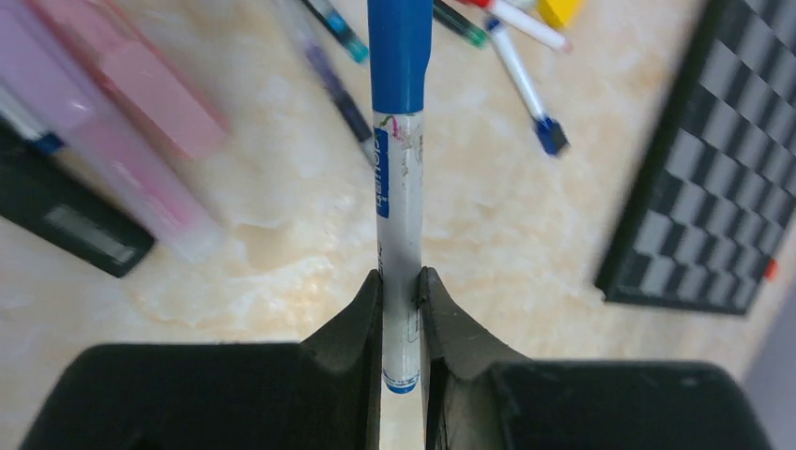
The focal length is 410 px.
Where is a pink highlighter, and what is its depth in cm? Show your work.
Pixel: (48, 82)
Edge pixels: (75, 151), (119, 113)
Size in the image = √((119 − 75)² + (151 − 113)²) = 58 px
Real size ≈ 2.2 cm
Distance from the camera = focal length × real size ÷ size in the image = 410 × 2.2 ÷ 58 = 15.6 cm
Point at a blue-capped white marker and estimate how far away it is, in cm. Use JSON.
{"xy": [399, 18], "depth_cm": 9.7}
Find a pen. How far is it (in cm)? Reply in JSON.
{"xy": [551, 136], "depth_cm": 27.6}
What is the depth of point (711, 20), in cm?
31.6
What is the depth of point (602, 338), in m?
0.406
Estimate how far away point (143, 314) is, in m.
0.199
